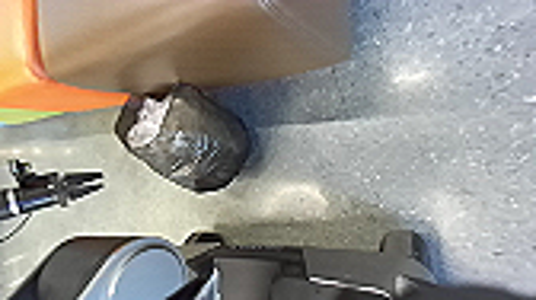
Question: How wide must the gripper open to fit around the dark trash bag at (193,145)? Use cm.
Answer: 20.2 centimeters

Question: Say the depth of the dark trash bag at (193,145). Use cm.
Answer: 65.5 centimeters

